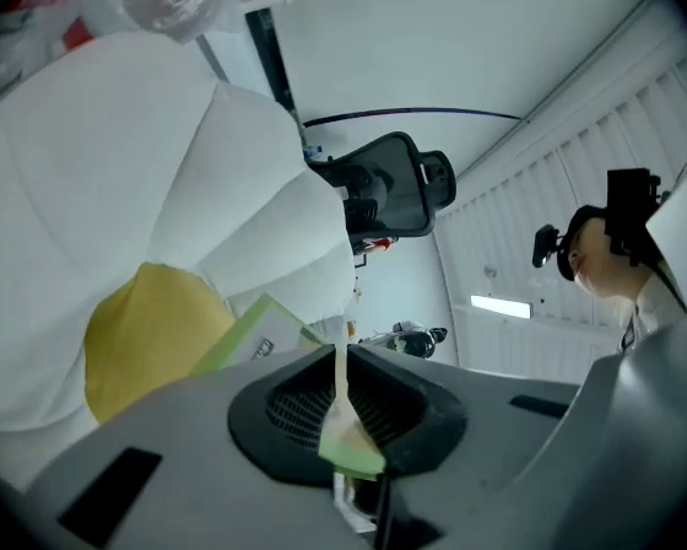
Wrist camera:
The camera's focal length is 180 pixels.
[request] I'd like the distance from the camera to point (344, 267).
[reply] 50.3 cm
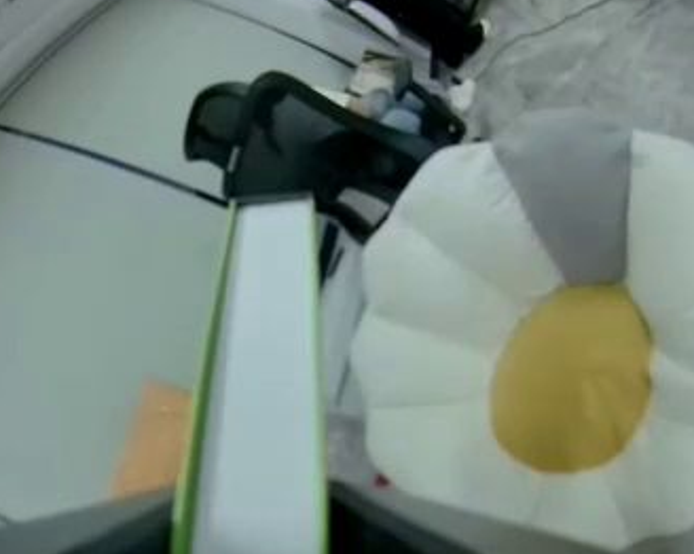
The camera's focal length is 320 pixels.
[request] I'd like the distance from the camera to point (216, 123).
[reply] 77.4 cm
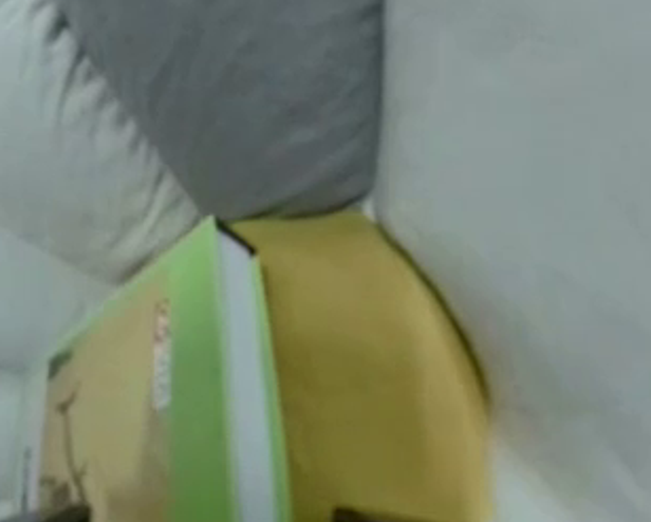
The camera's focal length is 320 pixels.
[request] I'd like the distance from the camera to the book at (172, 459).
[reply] 7.4 cm
